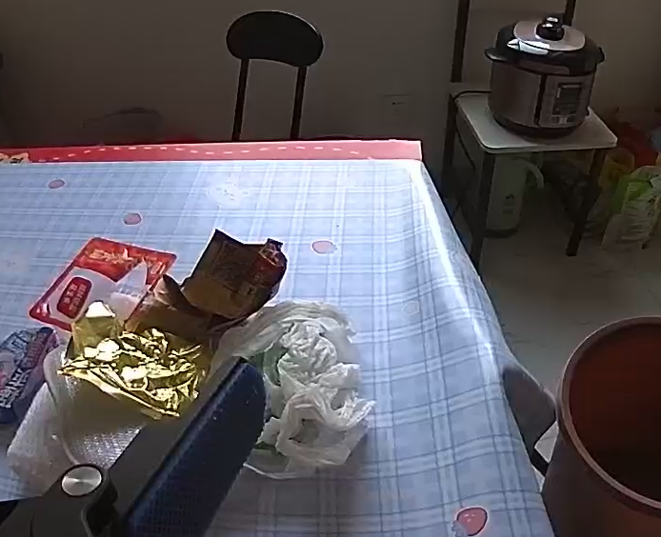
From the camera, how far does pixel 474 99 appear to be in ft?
5.16

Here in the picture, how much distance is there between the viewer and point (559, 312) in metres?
1.53

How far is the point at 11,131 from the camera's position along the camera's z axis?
164.5 centimetres

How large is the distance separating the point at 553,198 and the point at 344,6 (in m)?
0.93

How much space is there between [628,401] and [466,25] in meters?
1.26

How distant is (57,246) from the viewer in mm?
728

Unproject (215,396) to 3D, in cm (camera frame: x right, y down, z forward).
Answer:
(-2.3, 2.5, 11.2)

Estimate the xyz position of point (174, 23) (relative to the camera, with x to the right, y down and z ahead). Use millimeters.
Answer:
(-463, -644, 1488)

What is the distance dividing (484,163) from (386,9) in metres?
0.52

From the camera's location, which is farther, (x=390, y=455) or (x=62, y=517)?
(x=390, y=455)

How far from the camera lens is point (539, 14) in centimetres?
153.8

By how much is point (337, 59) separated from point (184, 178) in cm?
95.0

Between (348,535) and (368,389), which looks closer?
(348,535)

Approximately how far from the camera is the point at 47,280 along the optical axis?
0.68 meters

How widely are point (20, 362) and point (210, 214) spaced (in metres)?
0.32

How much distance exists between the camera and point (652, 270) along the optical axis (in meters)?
1.61

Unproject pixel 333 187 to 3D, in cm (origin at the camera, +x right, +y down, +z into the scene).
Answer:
(0.4, -10.8, 78.5)

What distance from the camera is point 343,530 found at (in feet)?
1.46

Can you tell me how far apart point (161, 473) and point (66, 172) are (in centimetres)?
87.4

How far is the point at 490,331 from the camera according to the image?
0.54 m

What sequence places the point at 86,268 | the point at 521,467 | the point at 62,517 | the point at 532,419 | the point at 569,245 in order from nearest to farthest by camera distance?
the point at 62,517, the point at 521,467, the point at 532,419, the point at 86,268, the point at 569,245

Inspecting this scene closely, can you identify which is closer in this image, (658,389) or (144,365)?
(144,365)

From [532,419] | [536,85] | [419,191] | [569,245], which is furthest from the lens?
[569,245]
